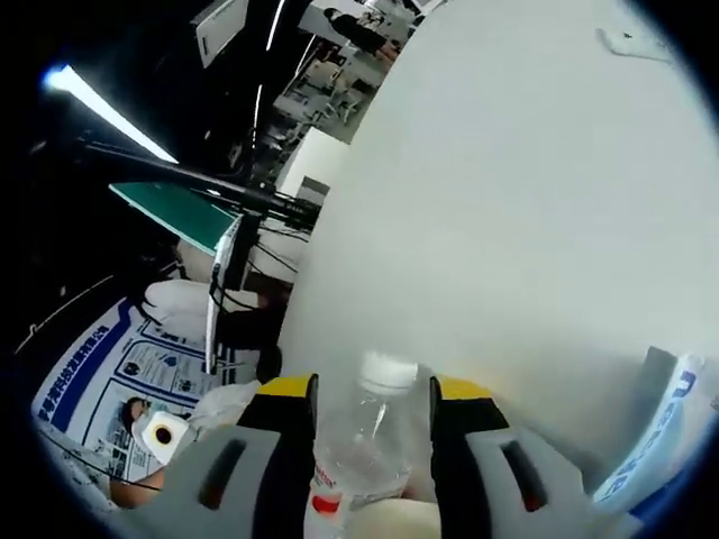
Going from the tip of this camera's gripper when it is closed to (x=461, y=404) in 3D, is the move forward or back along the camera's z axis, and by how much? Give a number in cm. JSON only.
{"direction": "back", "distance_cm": 4.6}

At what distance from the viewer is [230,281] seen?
338mm

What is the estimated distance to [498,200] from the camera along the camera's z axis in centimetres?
13.1

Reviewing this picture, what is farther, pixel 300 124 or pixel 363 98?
pixel 300 124

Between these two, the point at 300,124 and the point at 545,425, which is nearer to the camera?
the point at 545,425

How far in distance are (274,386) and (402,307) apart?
0.383 ft

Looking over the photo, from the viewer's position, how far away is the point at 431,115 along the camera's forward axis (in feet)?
0.726

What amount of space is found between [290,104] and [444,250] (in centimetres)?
545.4

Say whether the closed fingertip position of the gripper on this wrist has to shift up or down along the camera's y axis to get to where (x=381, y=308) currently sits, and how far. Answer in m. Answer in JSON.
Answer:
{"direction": "up", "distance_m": 0.025}

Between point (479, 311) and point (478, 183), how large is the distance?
0.090m

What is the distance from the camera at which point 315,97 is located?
386.1 centimetres

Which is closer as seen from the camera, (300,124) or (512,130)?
(512,130)

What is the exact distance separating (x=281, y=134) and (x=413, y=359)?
5422mm

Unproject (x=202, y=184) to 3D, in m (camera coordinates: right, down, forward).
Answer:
(-0.325, -0.170, 0.350)

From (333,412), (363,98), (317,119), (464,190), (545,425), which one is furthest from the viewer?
(317,119)

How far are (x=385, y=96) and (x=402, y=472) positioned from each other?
55.0cm

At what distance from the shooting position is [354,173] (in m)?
0.361

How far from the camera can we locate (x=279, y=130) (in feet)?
13.627

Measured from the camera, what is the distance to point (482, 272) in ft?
0.426

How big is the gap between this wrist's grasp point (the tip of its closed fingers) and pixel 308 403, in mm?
61

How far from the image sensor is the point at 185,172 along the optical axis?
327mm

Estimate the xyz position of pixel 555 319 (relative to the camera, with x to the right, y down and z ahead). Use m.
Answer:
(0.087, 0.022, 0.085)

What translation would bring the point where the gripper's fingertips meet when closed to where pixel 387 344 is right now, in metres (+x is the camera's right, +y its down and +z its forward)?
(0.001, 0.001, 0.055)

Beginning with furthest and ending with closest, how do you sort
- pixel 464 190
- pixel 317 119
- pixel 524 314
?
1. pixel 317 119
2. pixel 464 190
3. pixel 524 314

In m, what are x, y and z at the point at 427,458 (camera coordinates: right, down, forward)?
(0.036, 0.118, 0.114)

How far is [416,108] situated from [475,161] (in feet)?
0.558

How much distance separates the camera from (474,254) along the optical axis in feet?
0.453
